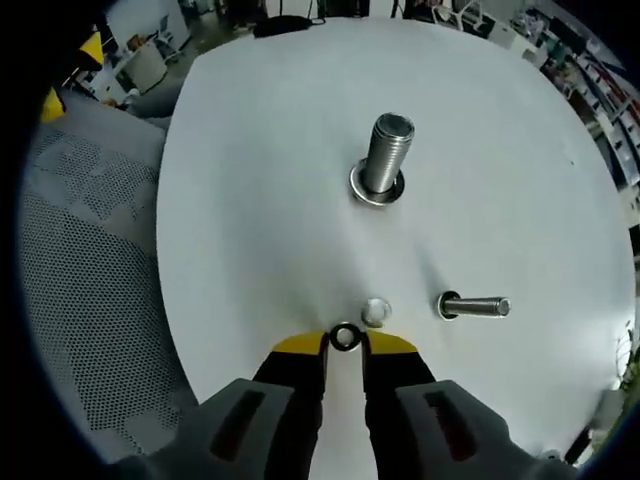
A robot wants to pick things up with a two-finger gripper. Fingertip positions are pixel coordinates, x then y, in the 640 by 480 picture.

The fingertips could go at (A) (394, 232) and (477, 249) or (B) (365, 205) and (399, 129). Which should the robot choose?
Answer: B

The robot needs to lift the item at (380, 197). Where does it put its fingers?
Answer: [[348, 152], [417, 175]]

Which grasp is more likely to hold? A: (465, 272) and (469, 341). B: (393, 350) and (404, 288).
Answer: A

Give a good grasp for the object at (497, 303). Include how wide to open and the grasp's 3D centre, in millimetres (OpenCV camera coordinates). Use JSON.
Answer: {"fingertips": [[466, 335], [472, 279]], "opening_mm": 32, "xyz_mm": [74, 37, 95]}

